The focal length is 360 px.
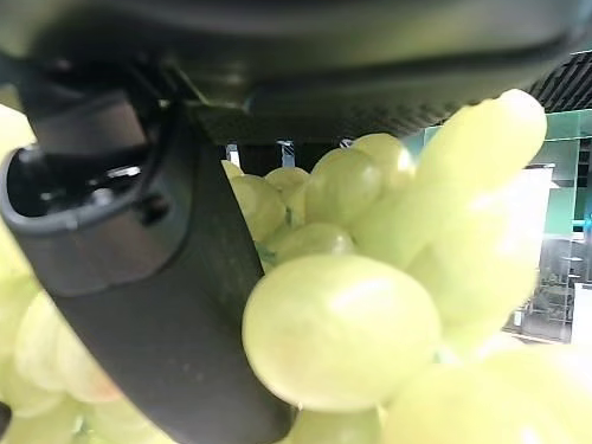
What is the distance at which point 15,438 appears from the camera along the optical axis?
0.08 metres

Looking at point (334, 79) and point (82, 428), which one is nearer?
point (334, 79)

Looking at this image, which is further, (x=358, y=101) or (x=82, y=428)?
(x=82, y=428)

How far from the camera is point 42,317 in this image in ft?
0.24

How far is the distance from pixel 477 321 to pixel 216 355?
0.167ft

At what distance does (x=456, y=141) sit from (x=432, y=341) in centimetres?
4.4

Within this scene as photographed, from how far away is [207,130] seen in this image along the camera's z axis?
75 millimetres

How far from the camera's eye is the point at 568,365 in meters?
0.06

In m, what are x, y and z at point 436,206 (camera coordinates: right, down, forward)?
(0.029, -0.003, 0.075)

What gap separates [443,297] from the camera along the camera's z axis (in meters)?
0.07

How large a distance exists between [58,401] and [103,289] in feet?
0.17

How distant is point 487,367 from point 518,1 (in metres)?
0.06

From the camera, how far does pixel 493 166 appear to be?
3.07 inches

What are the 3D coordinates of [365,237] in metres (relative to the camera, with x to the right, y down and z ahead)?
(0.016, 0.004, 0.081)

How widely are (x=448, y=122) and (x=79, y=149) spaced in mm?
73

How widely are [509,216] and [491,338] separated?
2.4cm

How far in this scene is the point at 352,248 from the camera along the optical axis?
81mm

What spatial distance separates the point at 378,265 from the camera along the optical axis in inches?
2.46

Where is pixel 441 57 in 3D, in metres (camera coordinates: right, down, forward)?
(0.020, -0.023, 0.051)

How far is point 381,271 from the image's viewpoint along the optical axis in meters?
0.06

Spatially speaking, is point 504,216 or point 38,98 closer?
point 38,98
